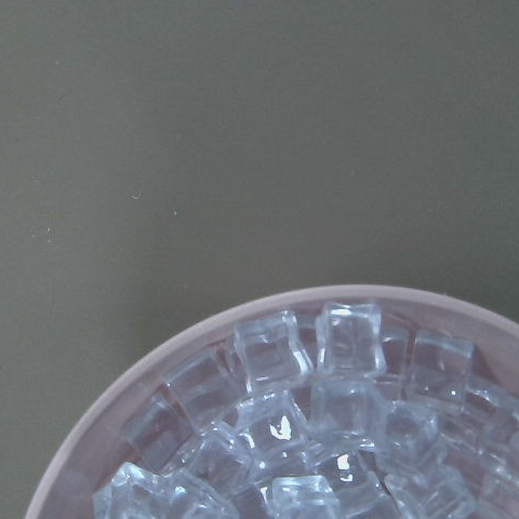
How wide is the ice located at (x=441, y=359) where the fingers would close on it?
2.1 cm
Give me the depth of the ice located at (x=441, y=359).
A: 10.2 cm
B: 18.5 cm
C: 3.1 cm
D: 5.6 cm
B
